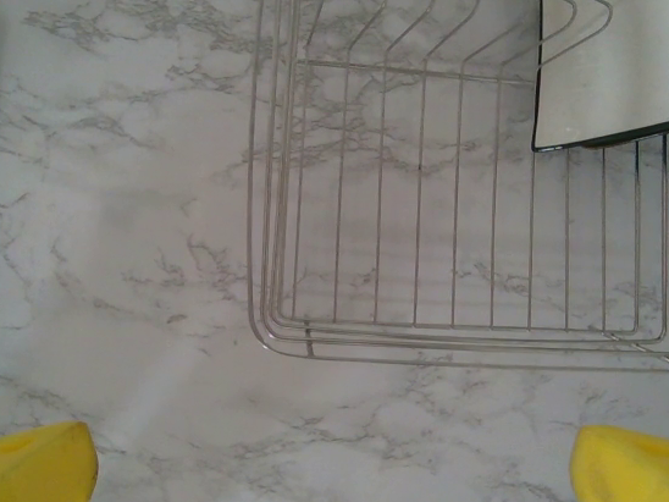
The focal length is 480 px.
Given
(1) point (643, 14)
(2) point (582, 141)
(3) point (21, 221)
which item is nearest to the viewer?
(1) point (643, 14)

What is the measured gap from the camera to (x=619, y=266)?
0.401 m

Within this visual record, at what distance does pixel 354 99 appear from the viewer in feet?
1.288

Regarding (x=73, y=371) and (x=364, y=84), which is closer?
(x=73, y=371)

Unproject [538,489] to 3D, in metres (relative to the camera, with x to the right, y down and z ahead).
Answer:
(0.164, 0.191, 0.380)

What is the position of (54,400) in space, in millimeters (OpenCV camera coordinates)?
(-209, 111, 351)

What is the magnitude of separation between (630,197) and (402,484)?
0.999ft

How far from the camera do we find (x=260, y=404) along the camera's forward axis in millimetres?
365

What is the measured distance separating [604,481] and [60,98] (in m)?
0.419

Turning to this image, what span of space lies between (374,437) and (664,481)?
32.3cm

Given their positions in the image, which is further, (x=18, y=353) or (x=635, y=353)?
(x=635, y=353)

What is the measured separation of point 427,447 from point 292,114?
285 millimetres

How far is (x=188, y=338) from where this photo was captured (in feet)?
1.194

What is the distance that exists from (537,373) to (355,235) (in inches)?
7.31

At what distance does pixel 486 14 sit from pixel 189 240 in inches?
12.19

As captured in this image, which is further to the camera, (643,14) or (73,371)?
(73,371)

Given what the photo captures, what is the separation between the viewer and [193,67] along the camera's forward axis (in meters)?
0.383

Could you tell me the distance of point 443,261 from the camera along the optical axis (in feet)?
1.272

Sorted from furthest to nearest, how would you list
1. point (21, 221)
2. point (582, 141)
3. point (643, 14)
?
point (21, 221) → point (582, 141) → point (643, 14)

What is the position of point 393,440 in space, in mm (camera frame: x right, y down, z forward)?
(46, 148, 372)

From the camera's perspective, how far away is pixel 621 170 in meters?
0.409

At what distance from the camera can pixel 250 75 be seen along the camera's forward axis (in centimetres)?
38.7

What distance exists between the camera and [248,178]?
0.379 metres
